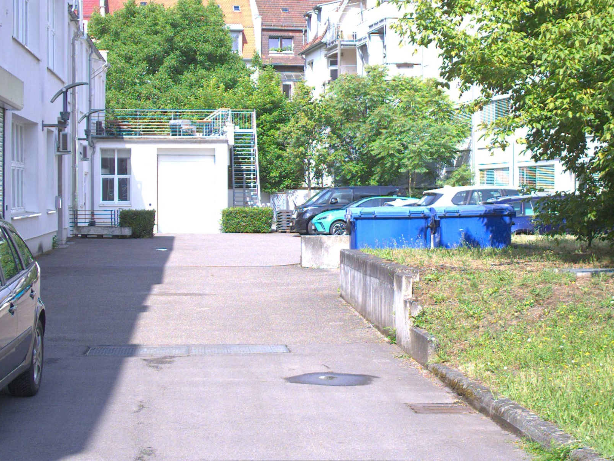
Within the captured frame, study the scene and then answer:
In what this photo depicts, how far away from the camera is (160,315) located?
17723 millimetres

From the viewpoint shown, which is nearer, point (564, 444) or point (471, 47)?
point (564, 444)

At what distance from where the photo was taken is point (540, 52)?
1495cm

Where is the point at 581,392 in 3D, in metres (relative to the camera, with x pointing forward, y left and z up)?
(9.91, -2.06, -1.21)

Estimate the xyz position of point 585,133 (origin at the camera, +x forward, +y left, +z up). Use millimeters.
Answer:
(14719, -3113, 1072)

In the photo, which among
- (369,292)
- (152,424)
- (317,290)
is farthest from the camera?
(317,290)

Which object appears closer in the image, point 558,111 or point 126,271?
point 558,111

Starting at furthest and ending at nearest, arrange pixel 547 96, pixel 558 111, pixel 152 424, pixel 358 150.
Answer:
pixel 358 150 → pixel 547 96 → pixel 558 111 → pixel 152 424

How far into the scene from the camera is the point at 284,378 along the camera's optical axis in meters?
12.1

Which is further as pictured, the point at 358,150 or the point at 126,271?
the point at 358,150

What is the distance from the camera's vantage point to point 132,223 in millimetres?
46530

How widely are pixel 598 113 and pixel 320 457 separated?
569cm

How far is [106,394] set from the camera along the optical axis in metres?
11.0

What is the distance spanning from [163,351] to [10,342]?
19.0 ft

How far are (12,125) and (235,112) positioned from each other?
42.0 m

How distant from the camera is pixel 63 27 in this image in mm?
33146

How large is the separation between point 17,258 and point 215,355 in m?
4.26

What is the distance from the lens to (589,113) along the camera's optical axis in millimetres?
12560

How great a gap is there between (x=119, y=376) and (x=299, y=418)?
2.63m

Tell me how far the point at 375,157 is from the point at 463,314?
49.4 meters

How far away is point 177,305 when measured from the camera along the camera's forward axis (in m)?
18.8

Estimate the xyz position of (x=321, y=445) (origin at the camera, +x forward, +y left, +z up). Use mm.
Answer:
(8800, -96, -1426)

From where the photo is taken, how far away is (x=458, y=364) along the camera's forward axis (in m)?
12.3
